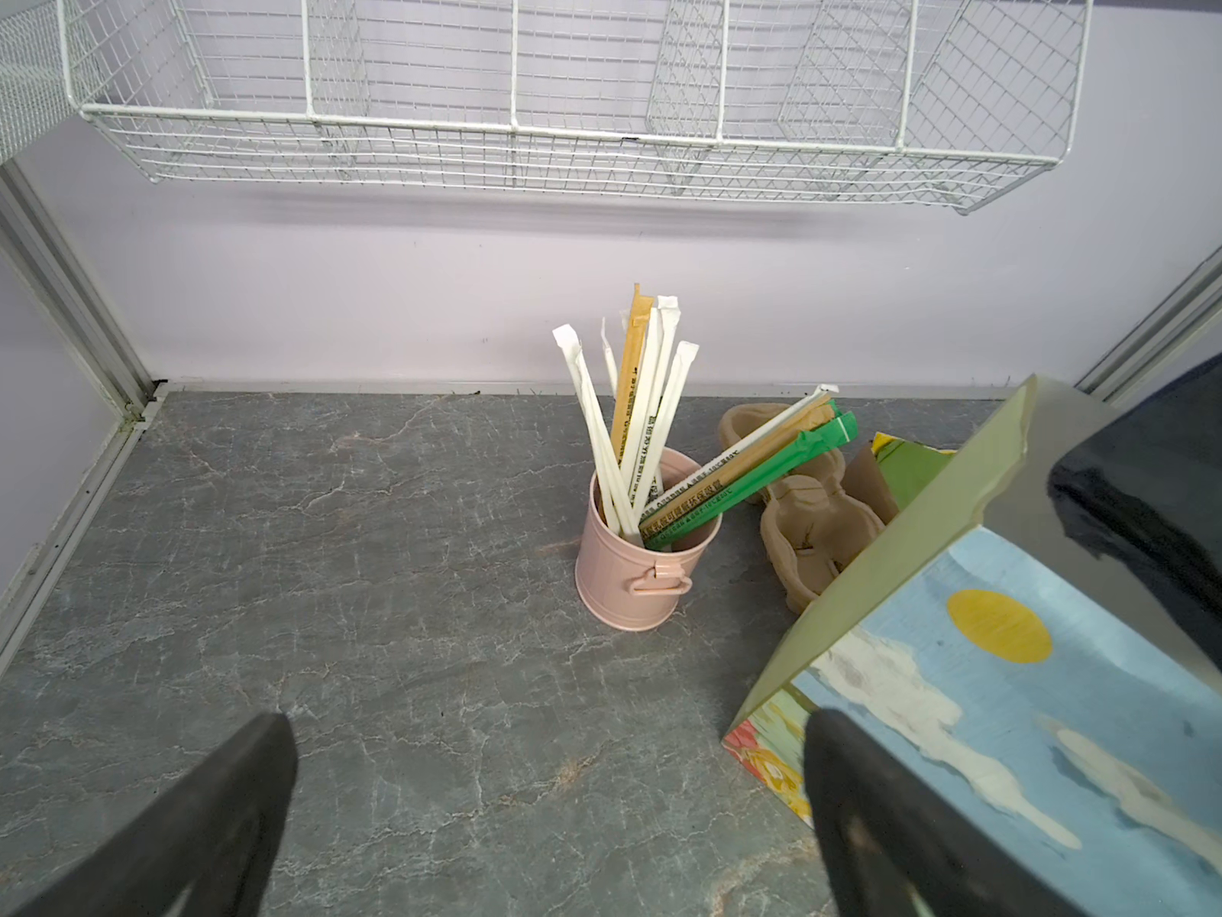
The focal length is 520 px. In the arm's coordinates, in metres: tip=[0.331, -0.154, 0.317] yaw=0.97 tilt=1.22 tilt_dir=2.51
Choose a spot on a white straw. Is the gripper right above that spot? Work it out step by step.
White straw: pixel (612, 488)
Spot straight below the gripper: (498, 908)
Error right in the picture: about 0.074 m
Error up in the picture: about 0.221 m
Picture right, in the arm's axes = (cos(yaw), sin(yaw)) = (cos(0.97), sin(0.97)) = (0.565, 0.825)
Picture up, in the arm's axes = (-sin(yaw), cos(yaw)) = (-0.825, 0.565)
Move = error right * picture right + error up * picture up = 0.074 * (0.565, 0.825) + 0.221 * (-0.825, 0.565) = (-0.141, 0.186) m
Target = tip + move = (0.331, -0.154) + (-0.141, 0.186) = (0.190, 0.032) m
Distance to move = sqrt((-0.141)^2 + 0.186^2) = 0.233 m
Lined up (within 0.02 m)? 0.233 >= 0.02, so no
